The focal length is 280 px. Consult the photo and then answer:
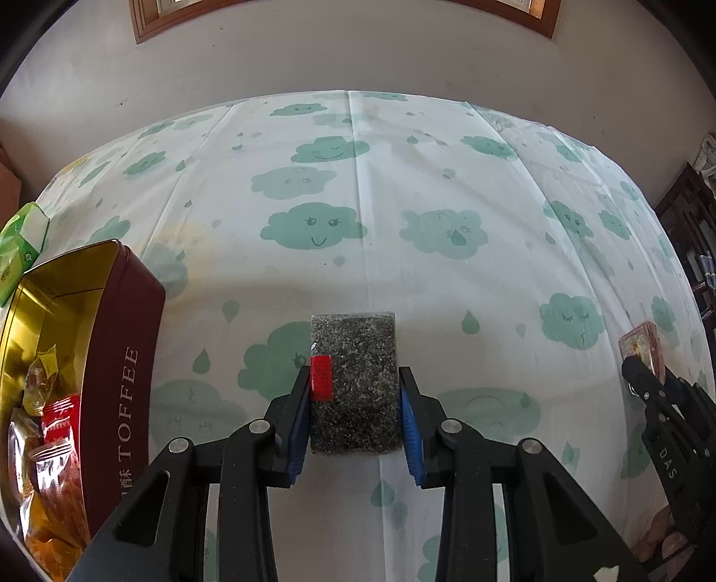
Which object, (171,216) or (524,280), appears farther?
(171,216)

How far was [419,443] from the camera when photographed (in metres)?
0.07

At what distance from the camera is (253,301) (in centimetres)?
14.9

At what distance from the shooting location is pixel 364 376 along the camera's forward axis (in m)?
0.10

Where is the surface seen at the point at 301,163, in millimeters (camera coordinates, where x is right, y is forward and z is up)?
(-47, 211, 120)

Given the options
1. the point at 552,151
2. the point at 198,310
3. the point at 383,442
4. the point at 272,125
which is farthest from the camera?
the point at 552,151

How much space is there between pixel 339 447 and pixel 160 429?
0.344 feet

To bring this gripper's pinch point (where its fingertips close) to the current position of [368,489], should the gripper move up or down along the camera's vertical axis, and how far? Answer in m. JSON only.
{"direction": "down", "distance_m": 0.050}

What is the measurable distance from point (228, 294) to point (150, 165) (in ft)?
0.80

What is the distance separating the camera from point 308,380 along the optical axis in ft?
0.33

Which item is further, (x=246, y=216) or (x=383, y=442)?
(x=246, y=216)

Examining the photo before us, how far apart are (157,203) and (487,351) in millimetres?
284

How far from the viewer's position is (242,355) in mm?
134

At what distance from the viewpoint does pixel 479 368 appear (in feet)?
0.44

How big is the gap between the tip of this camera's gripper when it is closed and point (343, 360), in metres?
0.03

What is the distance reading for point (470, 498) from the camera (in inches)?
1.81

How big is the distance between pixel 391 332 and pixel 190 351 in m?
0.11

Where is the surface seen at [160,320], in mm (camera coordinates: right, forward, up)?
(-122, 141, -10)

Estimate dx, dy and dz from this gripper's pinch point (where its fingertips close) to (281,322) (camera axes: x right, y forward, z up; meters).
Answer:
(-0.040, 0.013, 0.025)

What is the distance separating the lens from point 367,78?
73.0cm

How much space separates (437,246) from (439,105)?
0.27 metres

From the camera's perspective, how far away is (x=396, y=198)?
0.19 metres

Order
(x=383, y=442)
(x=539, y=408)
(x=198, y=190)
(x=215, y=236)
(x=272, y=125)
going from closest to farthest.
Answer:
(x=383, y=442), (x=539, y=408), (x=215, y=236), (x=198, y=190), (x=272, y=125)

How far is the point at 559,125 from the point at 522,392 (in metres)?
1.33

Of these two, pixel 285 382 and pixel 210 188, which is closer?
pixel 285 382

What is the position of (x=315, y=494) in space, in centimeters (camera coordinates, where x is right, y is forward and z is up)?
(-1.9, 10.4, -8.7)

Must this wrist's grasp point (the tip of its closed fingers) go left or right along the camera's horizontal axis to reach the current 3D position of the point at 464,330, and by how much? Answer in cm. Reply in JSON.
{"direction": "right", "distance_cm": 6.0}
